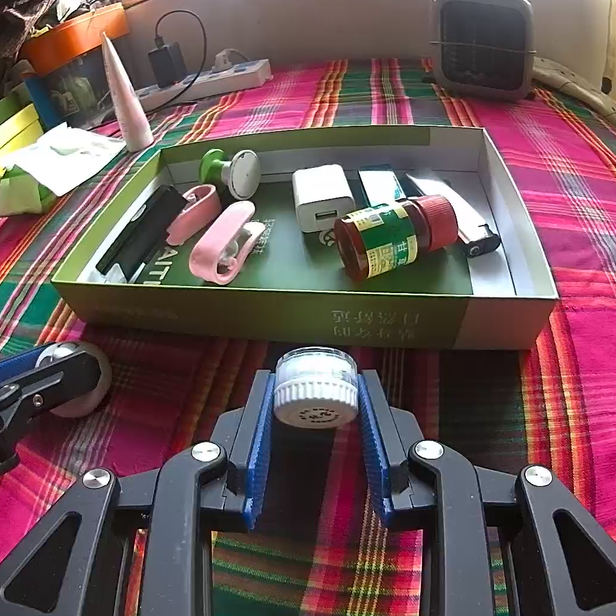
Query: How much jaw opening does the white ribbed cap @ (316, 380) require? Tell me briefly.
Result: 2.5 cm wide.
